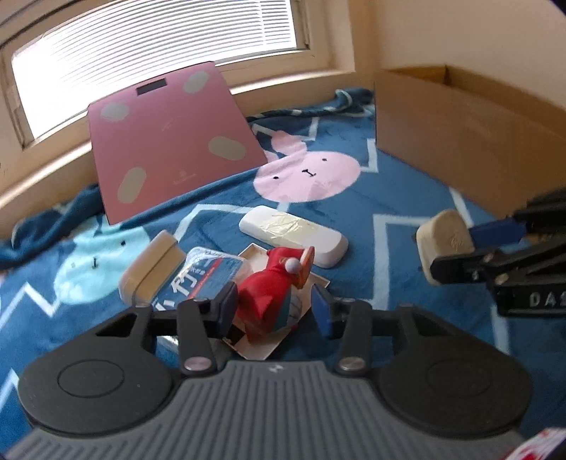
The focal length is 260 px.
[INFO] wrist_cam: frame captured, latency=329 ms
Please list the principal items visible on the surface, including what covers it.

Red figure, pale blocks, pink spotted panel, brown box, blue patterned cloth

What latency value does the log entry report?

The log entry reports a latency of 329 ms.

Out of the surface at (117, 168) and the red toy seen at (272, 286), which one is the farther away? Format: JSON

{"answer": "surface at (117, 168)"}

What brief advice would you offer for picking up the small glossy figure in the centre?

Grip its sides gently and lift slowly

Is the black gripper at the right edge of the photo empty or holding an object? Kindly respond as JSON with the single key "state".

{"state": "holding an object"}

